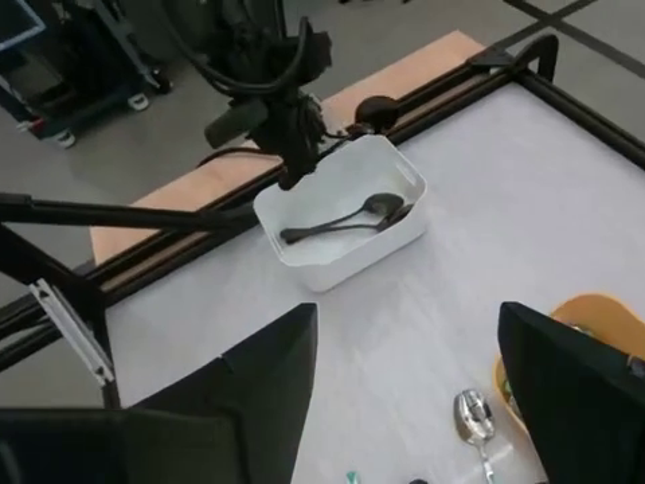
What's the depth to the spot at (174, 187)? 75.1 centimetres
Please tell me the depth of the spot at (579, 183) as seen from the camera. 53.5 centimetres
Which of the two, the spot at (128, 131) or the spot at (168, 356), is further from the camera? the spot at (128, 131)
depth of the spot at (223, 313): 58.2 centimetres
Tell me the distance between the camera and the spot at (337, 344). 51.2 centimetres
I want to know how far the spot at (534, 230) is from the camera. 51.8 centimetres
